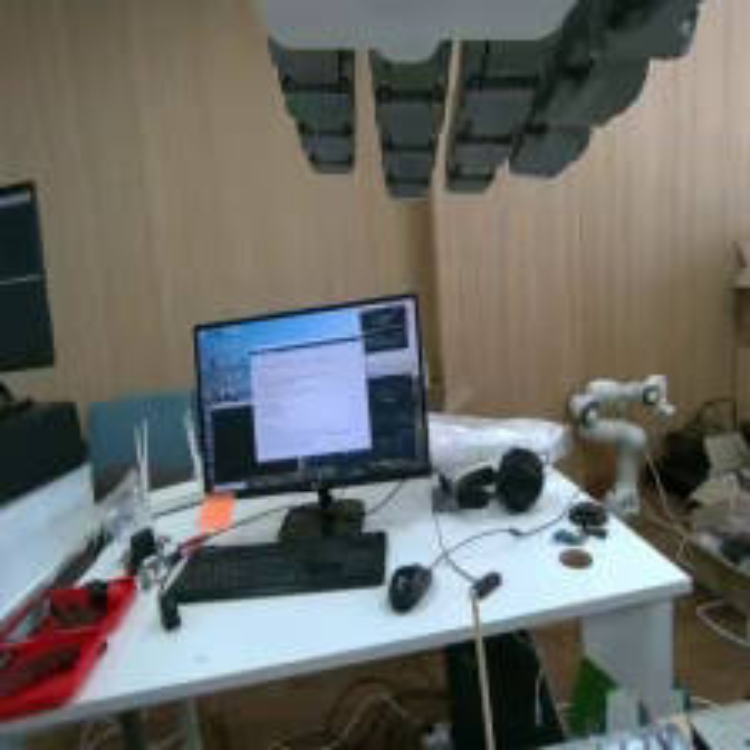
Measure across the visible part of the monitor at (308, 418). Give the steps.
Actual span ≈ 52.5 cm
Edge pixels: (204, 428), (424, 409)
Apparent span = √((424 − 204)² + (428 − 409)²) = 221 px
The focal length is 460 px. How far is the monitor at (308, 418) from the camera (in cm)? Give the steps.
Depth = focal length × actual span / apparent span = 460 × 52.5 / 221 = 109.3 cm
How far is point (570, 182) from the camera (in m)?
2.570
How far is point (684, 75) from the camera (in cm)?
271.4
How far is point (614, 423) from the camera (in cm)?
258.5
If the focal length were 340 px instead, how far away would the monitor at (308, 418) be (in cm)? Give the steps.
Depth = focal length × actual span / apparent span = 340 × 52.5 / 221 = 80.8 cm
